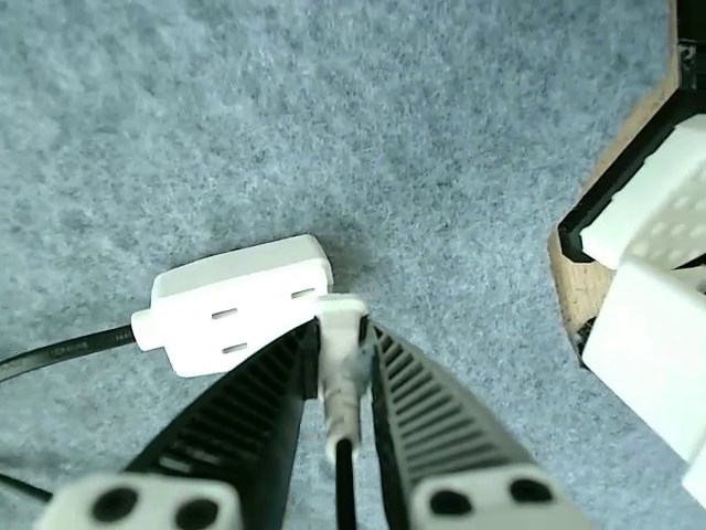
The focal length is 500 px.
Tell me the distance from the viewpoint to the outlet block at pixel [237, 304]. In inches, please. 5.2
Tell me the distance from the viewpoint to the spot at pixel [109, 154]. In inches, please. 5.0
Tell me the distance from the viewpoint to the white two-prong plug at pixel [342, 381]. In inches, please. 4.7
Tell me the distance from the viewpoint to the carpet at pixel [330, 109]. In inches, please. 5.3
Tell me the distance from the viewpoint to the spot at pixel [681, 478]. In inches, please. 10.6
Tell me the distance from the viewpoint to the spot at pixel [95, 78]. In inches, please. 4.6
